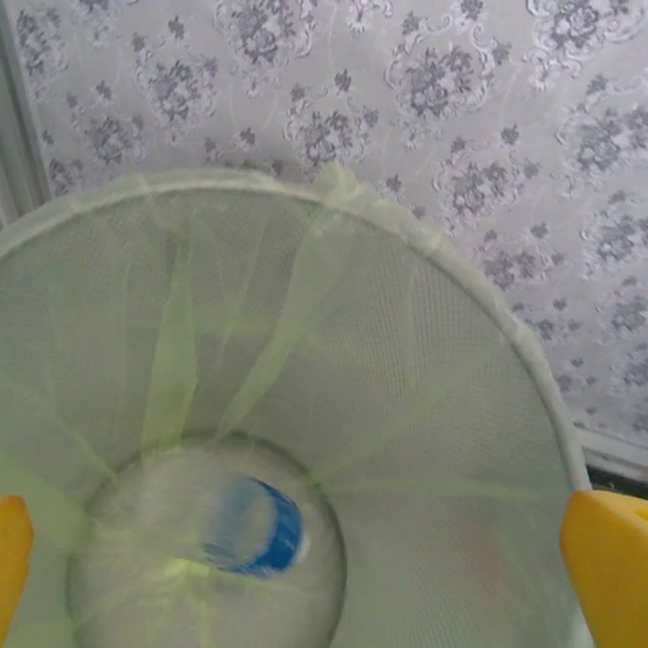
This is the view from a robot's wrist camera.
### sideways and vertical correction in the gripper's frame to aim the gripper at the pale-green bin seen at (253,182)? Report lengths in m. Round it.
0.02 metres left, 0.02 metres up

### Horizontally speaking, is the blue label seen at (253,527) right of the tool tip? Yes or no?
No

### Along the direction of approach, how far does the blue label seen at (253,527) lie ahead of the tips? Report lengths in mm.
249 millimetres

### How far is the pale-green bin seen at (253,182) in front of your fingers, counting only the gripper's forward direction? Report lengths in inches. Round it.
8 inches

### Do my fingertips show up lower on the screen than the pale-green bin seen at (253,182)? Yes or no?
Yes

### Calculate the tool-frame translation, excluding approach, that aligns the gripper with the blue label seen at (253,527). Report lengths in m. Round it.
0.03 metres left, 0.26 metres down

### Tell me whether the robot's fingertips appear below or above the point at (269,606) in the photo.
Above

